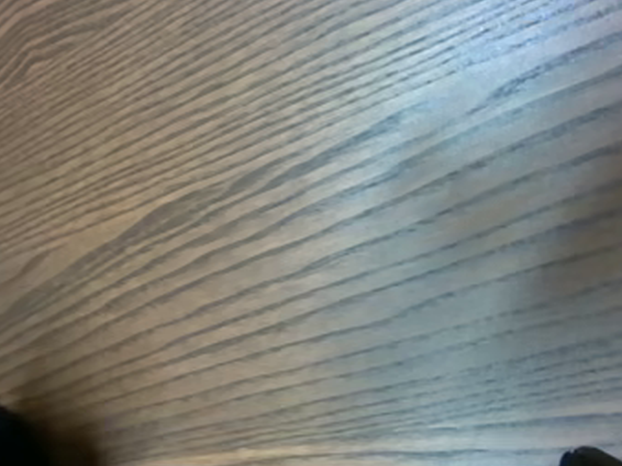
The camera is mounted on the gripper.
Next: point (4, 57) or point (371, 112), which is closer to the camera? point (371, 112)
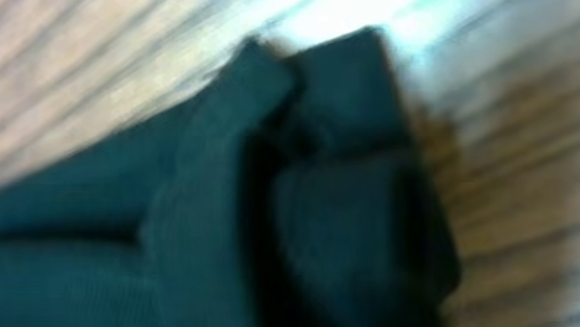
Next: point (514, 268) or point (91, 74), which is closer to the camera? point (514, 268)
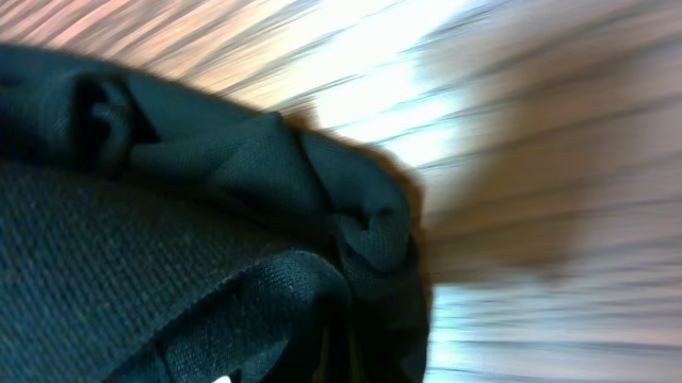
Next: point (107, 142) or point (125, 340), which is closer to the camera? point (125, 340)
